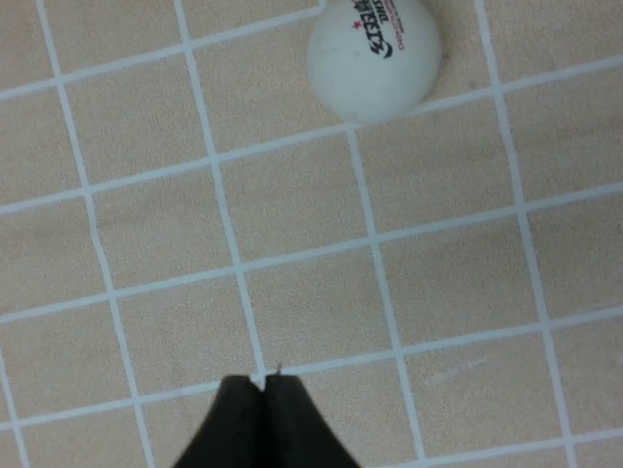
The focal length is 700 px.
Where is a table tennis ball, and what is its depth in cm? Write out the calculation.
Location: (376, 53)
Edges: (308, 54), (440, 54)
Apparent size = 440 - 308 = 132 px
Real size ≈ 3.8 cm
Distance from the camera = focal length * real size / apparent size = 700 * 3.8 / 132 = 20.2 cm
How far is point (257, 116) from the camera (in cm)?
23.7
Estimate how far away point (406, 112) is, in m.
0.230
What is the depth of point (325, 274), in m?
0.239
